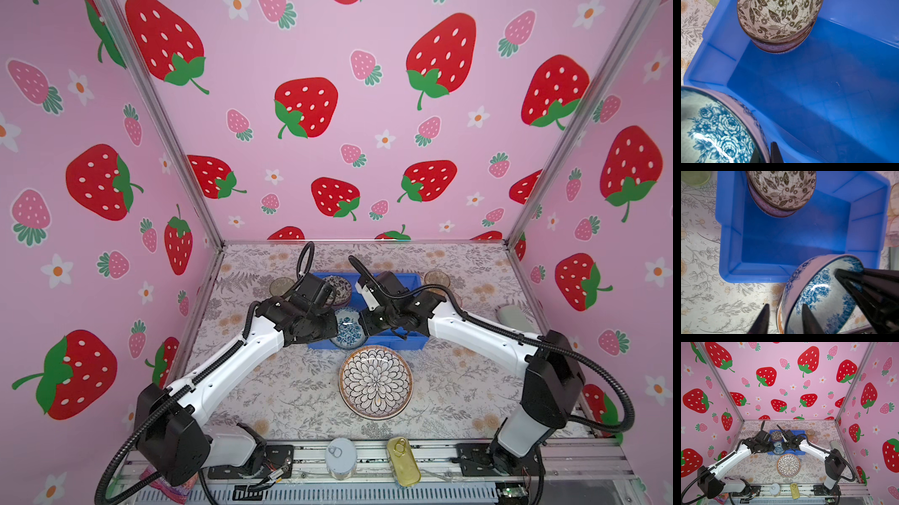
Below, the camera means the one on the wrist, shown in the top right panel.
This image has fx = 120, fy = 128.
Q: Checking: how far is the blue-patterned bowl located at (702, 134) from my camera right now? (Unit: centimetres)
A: 10.8 cm
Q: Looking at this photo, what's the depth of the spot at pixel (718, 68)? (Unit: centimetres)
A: 20.3 cm
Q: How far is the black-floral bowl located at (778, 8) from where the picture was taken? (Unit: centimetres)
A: 21.1 cm
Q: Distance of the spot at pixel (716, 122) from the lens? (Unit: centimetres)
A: 10.7 cm
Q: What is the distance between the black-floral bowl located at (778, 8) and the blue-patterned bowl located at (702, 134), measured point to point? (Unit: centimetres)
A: 21.5 cm
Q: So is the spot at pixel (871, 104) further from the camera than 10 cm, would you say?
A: yes
